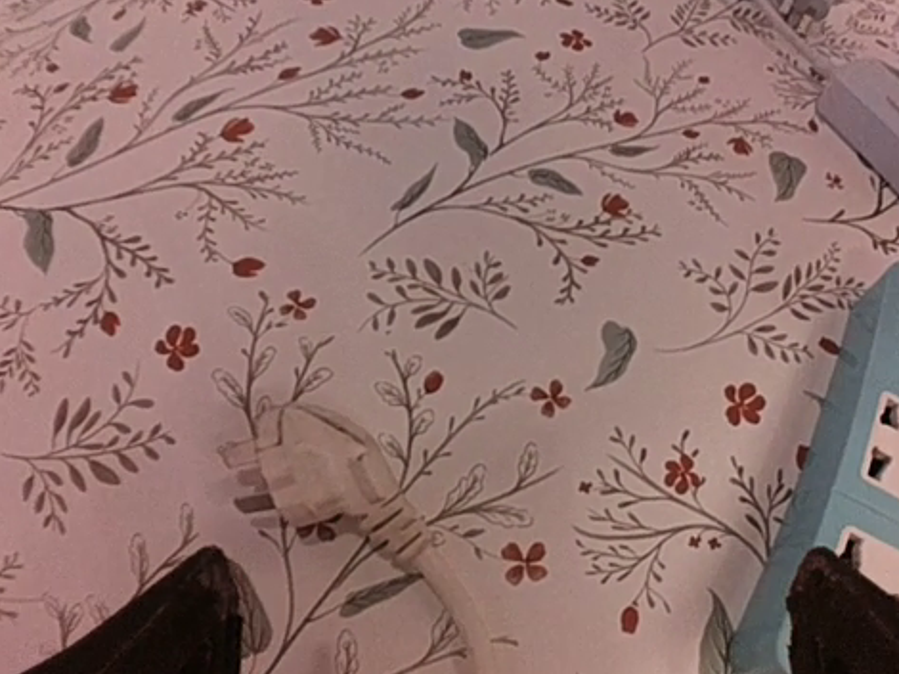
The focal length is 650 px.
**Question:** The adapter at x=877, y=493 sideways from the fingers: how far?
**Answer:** right: 0.109 m

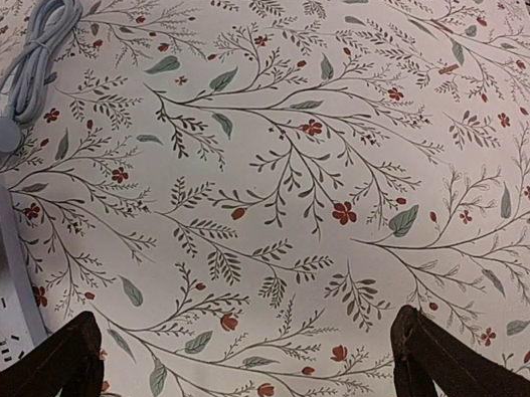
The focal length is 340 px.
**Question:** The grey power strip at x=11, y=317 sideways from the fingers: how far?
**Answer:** left: 0.170 m

